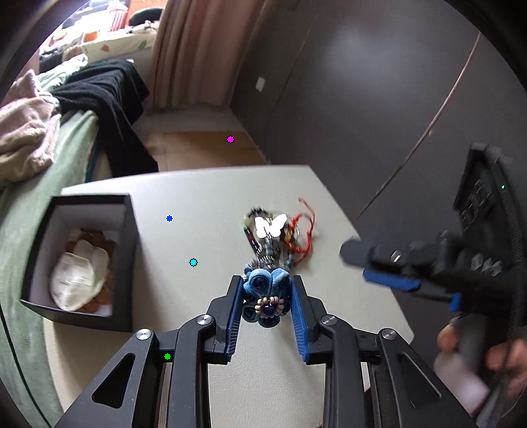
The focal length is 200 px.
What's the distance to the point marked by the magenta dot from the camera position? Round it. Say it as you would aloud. One hundred thirteen centimetres.
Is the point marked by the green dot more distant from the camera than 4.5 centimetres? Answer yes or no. Yes.
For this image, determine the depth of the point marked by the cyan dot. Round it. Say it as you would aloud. Nineteen centimetres.
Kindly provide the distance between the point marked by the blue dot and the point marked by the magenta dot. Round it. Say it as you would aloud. One hundred seven centimetres.
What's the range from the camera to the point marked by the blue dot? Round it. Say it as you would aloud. Twenty-one centimetres.
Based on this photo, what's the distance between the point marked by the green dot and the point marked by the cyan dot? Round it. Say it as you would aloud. Fourteen centimetres.
